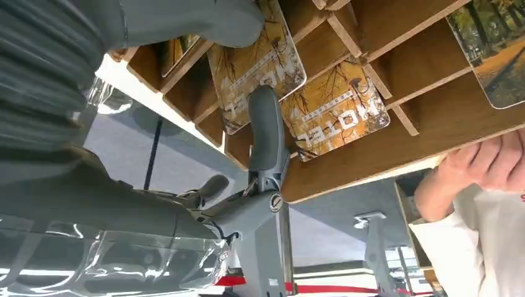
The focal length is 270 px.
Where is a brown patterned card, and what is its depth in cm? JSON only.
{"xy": [334, 111], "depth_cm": 14.0}
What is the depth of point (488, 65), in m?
0.102
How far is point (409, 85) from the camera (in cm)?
12.0
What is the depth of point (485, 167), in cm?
34.0
